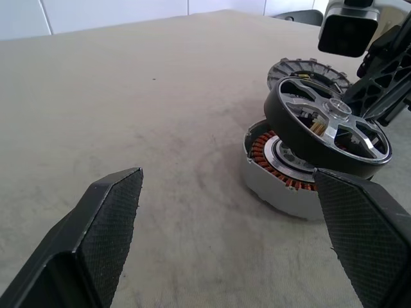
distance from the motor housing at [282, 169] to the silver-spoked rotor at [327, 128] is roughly 0.037 m
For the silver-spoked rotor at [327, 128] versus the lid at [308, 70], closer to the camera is the silver-spoked rotor.
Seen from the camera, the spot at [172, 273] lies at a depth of 0.121 m.
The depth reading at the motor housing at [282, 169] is 0.149 m.
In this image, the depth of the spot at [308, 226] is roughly 0.145 m.
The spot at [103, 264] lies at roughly 0.067 m from the camera.
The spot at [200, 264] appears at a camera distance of 0.125 m.
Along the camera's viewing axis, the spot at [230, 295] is 0.114 m out.
